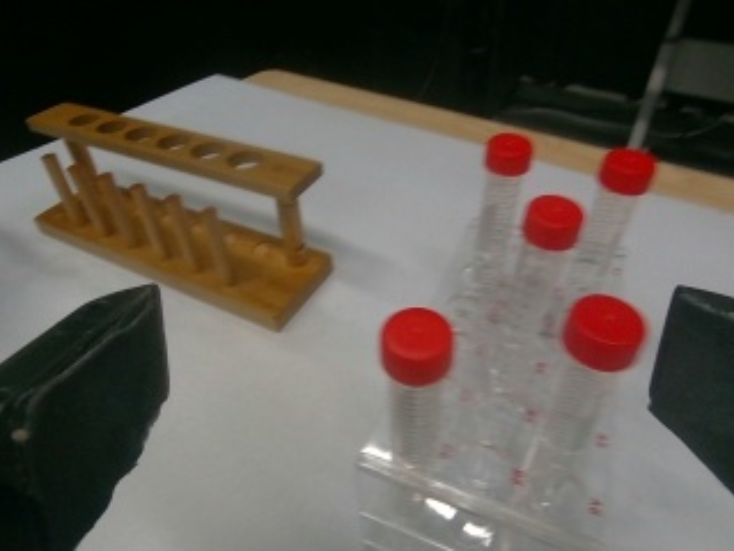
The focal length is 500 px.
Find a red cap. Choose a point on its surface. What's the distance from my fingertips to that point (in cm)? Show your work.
Where the fingertips would meet: at (396, 304), depth ≈ 11.2 cm
Red cap: at (416, 331), depth ≈ 13.8 cm
Forward = object depth − fingertip depth = 13.8 − 11.2 = 2.6 cm
Right of the fingertips ≈ 0.8 cm
Down from the fingertips ≈ 0.9 cm
Straight-line distance = √(forward² + right² + down²) = √(2.6² + 0.8² + 0.9²) = 2.9 cm
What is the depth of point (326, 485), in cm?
23.6
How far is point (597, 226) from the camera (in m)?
0.222
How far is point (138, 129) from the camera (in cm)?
34.7
